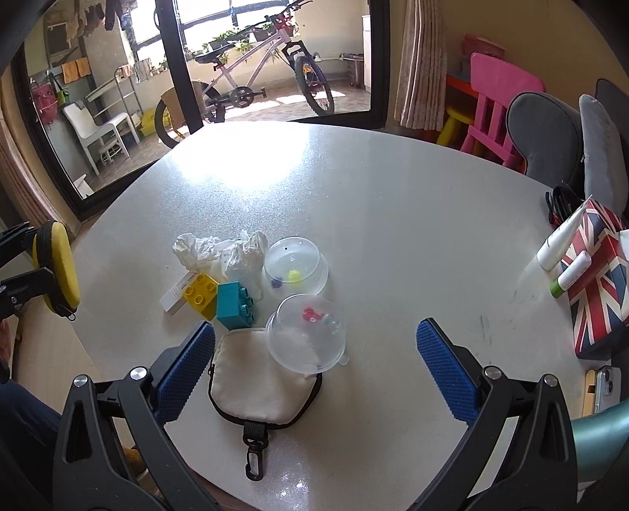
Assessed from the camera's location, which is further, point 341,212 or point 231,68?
point 231,68

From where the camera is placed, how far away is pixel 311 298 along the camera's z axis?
199 mm

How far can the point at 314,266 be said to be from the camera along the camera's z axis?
0.200 metres

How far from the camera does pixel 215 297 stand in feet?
0.643

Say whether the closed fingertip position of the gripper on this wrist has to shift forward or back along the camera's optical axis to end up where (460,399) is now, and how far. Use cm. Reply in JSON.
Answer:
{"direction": "back", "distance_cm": 6.5}

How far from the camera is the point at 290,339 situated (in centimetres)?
16.6

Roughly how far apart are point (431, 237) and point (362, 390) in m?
0.170

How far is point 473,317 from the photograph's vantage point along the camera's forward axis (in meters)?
0.179

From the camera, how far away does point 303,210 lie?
0.918ft

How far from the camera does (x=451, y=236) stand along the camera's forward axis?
0.236 m

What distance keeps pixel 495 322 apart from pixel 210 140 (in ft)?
1.899

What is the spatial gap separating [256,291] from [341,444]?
143 mm

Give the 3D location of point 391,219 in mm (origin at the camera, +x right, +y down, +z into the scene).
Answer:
(86, -40, 258)

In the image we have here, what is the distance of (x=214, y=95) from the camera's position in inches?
46.27

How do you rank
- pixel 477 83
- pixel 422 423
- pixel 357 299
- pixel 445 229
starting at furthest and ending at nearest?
pixel 477 83 > pixel 445 229 > pixel 357 299 > pixel 422 423

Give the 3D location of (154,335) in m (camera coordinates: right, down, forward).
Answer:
(-0.159, 0.080, 0.193)

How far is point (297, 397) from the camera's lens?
0.468 ft

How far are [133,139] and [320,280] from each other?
290.7 cm

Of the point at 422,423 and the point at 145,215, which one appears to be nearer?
the point at 422,423

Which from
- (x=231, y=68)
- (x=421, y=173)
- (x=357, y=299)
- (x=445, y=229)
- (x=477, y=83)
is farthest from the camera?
(x=231, y=68)

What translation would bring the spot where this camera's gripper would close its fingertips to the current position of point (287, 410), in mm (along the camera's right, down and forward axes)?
(-19, 68, 8)

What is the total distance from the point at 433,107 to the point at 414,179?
1.055m

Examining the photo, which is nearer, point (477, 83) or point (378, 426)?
point (378, 426)

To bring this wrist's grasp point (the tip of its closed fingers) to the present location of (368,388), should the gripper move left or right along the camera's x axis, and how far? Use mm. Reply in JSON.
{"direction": "right", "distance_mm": 39}

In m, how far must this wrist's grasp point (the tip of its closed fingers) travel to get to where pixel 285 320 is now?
0.058

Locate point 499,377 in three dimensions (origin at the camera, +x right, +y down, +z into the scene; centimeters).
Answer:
(6.5, 4.3, 5.8)

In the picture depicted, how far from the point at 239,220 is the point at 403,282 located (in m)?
0.197
